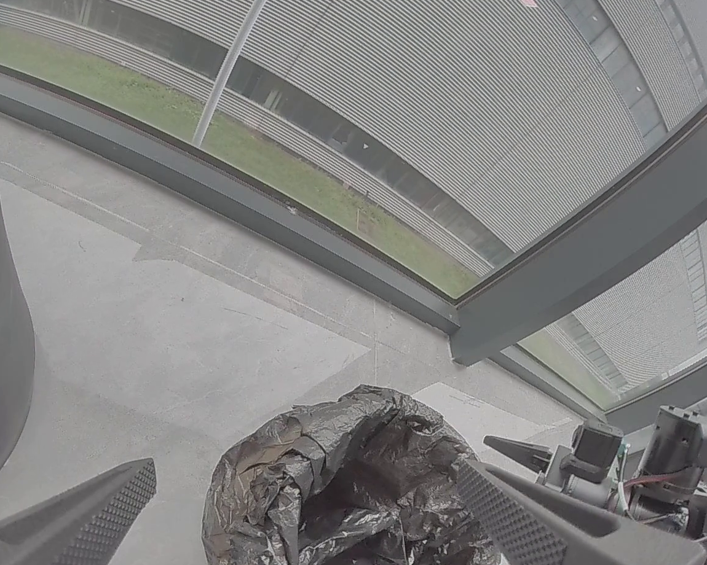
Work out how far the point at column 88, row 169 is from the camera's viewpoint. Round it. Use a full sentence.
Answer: The z-distance from the camera to the point at column 88, row 169 is 41 centimeters.
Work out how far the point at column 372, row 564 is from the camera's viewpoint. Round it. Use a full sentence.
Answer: The z-distance from the camera to the point at column 372, row 564 is 24 centimeters.
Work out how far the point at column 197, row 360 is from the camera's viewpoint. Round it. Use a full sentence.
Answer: The z-distance from the camera to the point at column 197, row 360 is 38 centimeters.
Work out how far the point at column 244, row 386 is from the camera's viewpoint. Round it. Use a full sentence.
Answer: The z-distance from the camera to the point at column 244, row 386 is 40 centimeters.
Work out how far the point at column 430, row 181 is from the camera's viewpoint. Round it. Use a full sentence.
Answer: The z-distance from the camera to the point at column 430, row 181 is 63 centimeters.
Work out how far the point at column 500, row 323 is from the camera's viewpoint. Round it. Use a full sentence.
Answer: The z-distance from the camera to the point at column 500, row 323 is 71 centimeters.
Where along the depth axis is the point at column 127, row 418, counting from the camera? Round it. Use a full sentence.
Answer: The distance between the camera and the point at column 127, row 418 comes out to 28 centimeters.
